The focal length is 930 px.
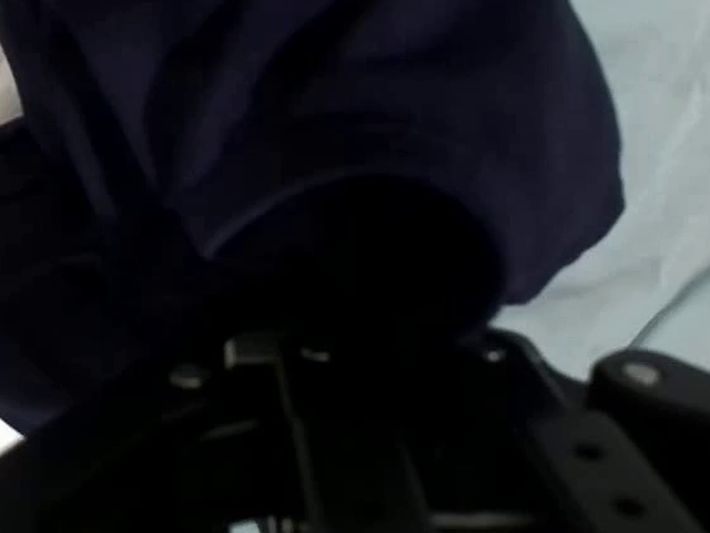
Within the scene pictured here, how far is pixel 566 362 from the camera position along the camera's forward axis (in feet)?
2.36

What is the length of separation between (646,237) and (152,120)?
1.964 feet

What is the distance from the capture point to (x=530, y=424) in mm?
110

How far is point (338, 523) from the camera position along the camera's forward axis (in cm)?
8.9

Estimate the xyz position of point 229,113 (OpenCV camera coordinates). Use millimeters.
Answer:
(-20, -24, 143)

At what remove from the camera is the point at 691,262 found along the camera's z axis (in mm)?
734

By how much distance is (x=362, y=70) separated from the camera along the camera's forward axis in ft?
0.47

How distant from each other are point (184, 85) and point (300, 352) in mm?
48

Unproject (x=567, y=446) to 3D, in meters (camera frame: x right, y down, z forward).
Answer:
(0.022, 0.019, 0.106)

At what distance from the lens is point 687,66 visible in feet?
2.11

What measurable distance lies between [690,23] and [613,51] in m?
0.06

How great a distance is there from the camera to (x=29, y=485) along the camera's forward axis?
0.315 feet

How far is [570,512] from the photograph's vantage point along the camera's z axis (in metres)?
0.10

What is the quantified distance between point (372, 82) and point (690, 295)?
0.66 m

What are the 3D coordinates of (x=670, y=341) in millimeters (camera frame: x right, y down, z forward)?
(233, 56, 763)

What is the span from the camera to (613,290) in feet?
2.32

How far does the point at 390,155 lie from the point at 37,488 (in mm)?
69
